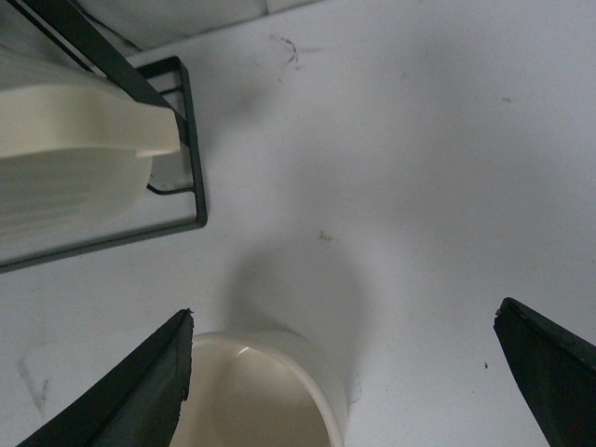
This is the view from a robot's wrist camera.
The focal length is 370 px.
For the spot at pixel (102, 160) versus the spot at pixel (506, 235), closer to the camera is the spot at pixel (102, 160).
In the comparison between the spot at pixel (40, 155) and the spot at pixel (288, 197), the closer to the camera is the spot at pixel (40, 155).
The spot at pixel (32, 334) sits 10 inches from the camera.
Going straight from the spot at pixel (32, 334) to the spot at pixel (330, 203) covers 9 inches.
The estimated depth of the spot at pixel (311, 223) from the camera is 9 inches.
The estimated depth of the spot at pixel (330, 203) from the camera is 9 inches.
